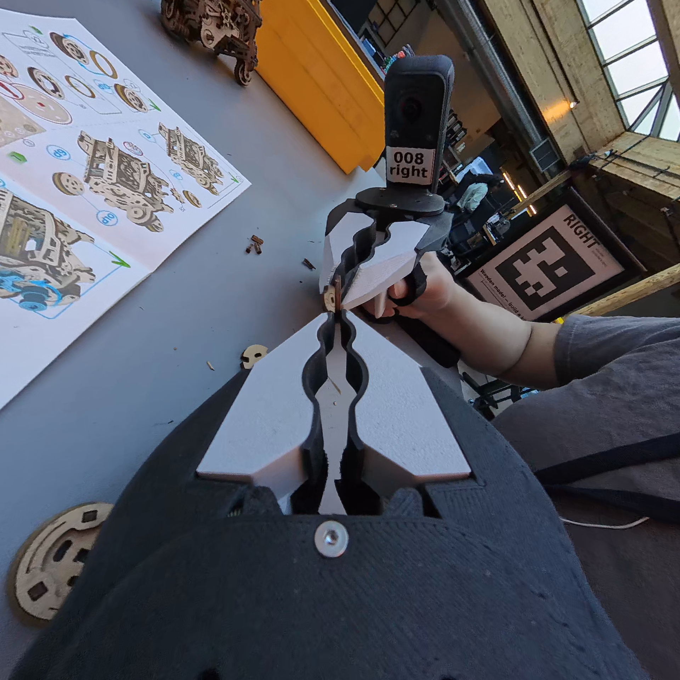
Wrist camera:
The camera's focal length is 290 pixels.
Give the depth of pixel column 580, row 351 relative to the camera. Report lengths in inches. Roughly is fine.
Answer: 14 inches
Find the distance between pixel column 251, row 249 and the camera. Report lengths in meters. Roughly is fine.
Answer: 0.21 meters
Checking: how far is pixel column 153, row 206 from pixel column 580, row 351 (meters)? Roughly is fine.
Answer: 0.46 meters
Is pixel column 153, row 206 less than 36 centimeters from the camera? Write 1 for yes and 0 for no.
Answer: 1
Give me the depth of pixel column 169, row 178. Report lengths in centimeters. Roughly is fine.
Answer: 18 centimeters
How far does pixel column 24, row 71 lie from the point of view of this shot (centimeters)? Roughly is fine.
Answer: 14 centimeters
